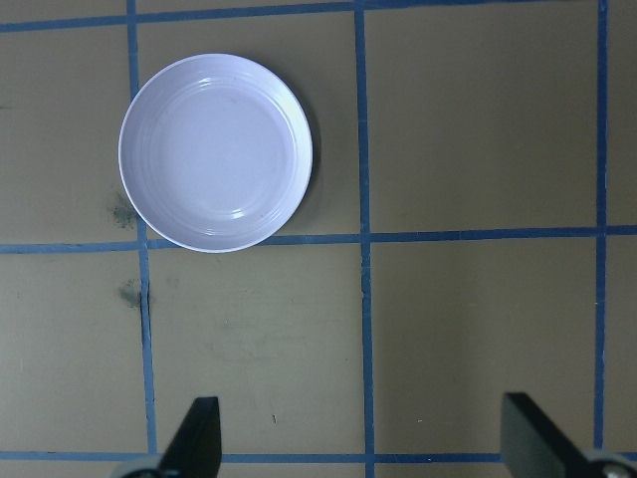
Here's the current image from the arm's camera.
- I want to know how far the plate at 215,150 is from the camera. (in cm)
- 48.6 cm.
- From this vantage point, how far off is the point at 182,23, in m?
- 0.483 m.
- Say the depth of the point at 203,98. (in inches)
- 18.9 in.
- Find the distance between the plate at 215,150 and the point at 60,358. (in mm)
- 291 mm.
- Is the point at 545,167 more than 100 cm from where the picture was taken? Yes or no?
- No.
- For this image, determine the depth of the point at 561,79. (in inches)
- 18.2 in.
